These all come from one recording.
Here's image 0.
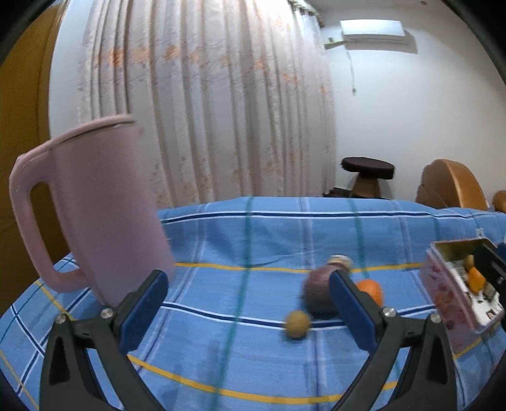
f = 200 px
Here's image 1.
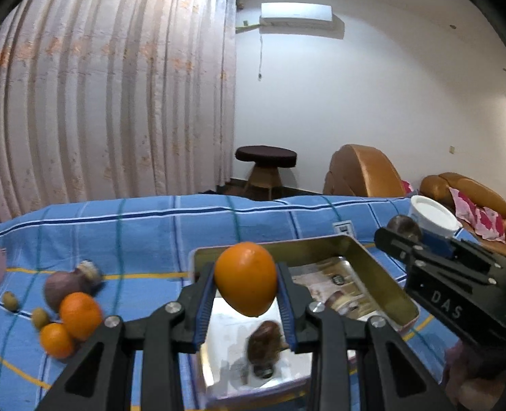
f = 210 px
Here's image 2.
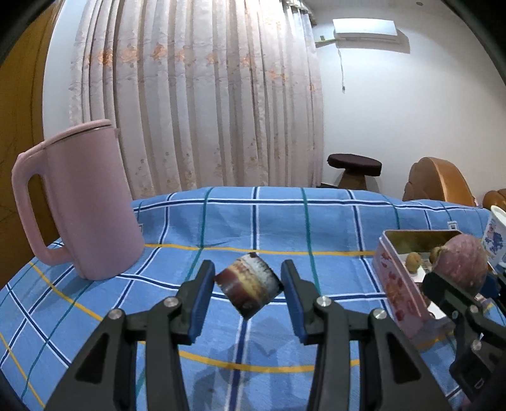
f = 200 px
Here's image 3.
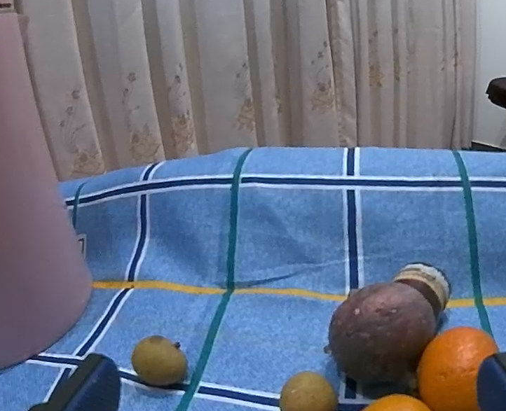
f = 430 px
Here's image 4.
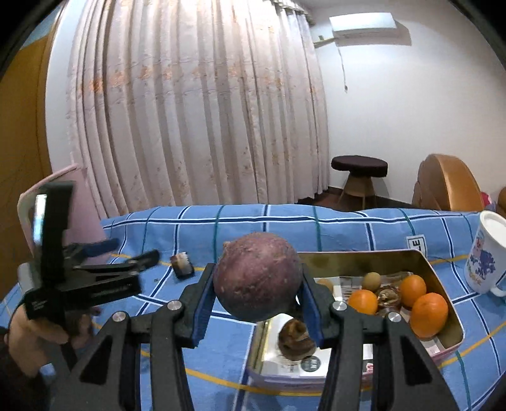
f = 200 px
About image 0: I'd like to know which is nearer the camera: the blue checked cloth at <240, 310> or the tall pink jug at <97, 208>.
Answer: the tall pink jug
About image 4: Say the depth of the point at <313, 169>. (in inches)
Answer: approximately 80.5 inches
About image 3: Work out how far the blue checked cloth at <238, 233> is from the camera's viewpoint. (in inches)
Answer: approximately 11.2 inches
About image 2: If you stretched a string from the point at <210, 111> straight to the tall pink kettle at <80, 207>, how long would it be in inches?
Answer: approximately 39.4 inches
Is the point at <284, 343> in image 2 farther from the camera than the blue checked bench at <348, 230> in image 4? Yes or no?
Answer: no
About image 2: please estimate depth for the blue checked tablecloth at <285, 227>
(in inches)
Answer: approximately 10.8 inches
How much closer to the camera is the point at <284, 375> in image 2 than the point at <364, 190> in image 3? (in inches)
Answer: 6.1 inches
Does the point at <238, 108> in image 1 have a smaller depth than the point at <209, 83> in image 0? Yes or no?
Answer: no
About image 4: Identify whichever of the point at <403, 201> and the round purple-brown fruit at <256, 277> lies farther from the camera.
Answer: the point at <403, 201>
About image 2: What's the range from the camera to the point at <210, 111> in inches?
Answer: approximately 38.6 inches
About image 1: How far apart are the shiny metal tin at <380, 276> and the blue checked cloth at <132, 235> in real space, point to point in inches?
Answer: approximately 11.7 inches
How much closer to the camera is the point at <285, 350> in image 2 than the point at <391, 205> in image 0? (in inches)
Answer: 4.0 inches
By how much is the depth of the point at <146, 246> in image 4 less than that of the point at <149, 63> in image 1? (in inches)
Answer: 24.0 inches
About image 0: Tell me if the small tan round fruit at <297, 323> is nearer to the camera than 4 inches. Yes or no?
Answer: no
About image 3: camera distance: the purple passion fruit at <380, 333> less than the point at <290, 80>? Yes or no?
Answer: yes
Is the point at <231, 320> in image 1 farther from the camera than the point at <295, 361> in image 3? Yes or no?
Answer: no
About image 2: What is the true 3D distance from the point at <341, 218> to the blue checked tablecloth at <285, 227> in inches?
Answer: approximately 3.4 inches
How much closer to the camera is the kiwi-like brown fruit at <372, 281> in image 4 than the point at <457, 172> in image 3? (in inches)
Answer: 2.9 inches
